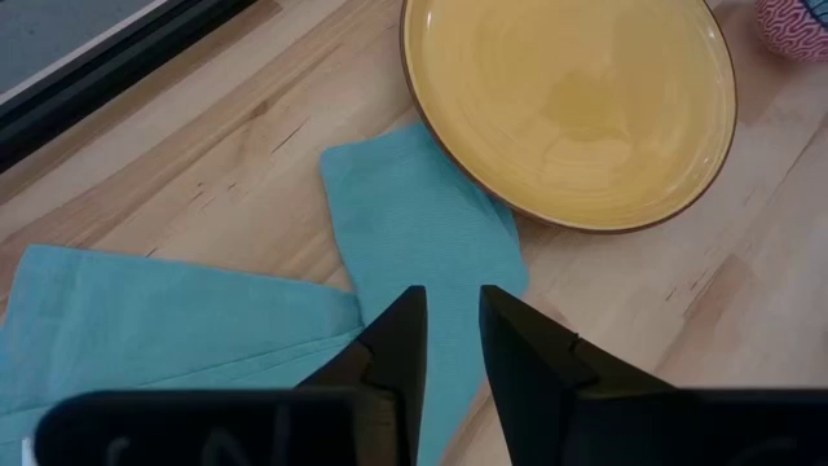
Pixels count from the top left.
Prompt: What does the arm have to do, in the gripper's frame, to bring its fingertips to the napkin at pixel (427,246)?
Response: 0.4 centimetres left, 4.1 centimetres down, 15.3 centimetres forward

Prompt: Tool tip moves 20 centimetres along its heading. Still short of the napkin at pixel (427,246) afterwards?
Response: no

